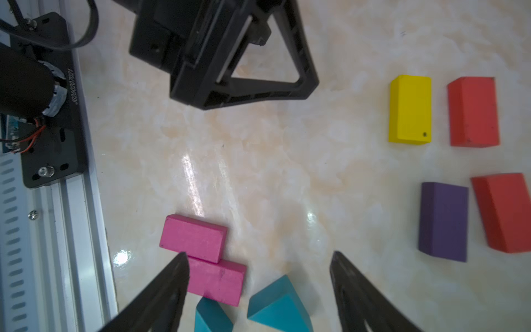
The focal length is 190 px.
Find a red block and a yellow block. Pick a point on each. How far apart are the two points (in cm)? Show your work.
Red block: pixel (474, 132), depth ~ 17.4 cm
Yellow block: pixel (410, 119), depth ~ 18.0 cm
Difference across the image ~ 5.7 cm
Depth difference = 18.0 - 17.4 = 0.6 cm
Distance = sqrt(difference across the image**2 + depth difference**2) = sqrt(5.7**2 + 0.6**2) = 5.7 cm
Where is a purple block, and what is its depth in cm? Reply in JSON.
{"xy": [443, 230], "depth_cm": 16.5}
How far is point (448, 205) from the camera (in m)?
0.167
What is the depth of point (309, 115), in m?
0.201
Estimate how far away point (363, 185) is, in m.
0.188
